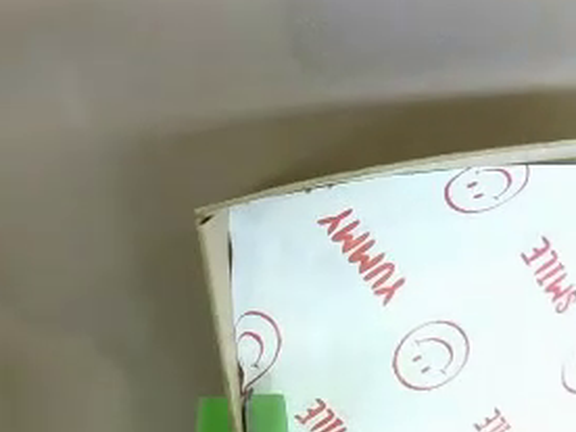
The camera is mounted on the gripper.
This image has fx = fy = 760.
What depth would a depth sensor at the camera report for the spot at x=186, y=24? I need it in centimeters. 13.9
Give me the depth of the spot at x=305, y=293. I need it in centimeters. 14.8
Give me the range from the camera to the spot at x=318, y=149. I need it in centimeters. 15.1
